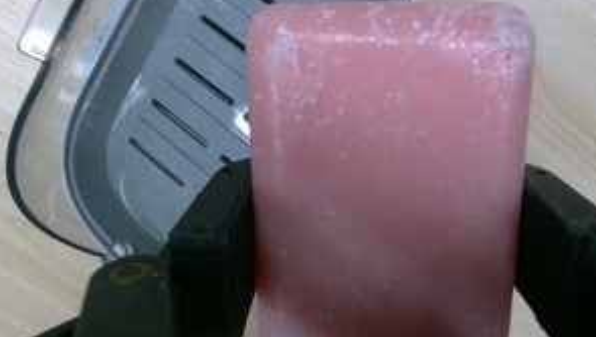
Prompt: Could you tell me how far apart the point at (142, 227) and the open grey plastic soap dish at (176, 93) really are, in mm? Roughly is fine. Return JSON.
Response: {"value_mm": 48}

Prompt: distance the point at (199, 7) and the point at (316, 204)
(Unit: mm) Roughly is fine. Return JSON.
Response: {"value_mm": 93}

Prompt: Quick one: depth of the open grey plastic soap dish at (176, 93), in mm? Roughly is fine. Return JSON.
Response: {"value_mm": 149}

